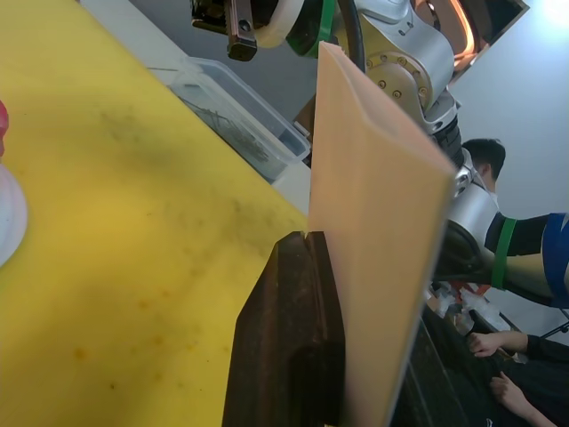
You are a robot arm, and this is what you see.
Q1. For this image, determine the depth of the surface at 241,20. Give it in inches.
A1. Around 6.3 in

Q2. Compute the depth of the surface at 246,21 in camera coordinates. Give it in inches.
A2. Around 6.3 in

Q3. Determine whether the surface at 284,213 is located at a distance greater than 27 in from the camera. Answer yes or no.
A3. No

Q4. Which of the surface at 116,392 or the surface at 117,58 is the shorter distance from the camera?
A4. The surface at 116,392

Q5. Depth of the surface at 420,122 from the viewer? Give it in inches.
A5. Around 9.1 in

Q6. Compute the depth of the surface at 199,400 in camera coordinates. Give it in inches.
A6. Around 7.6 in

Q7. Estimate, in the real 3D scene, the distance from the surface at 246,21 to the surface at 420,122. Give it in inches.
A7. Around 5.1 in

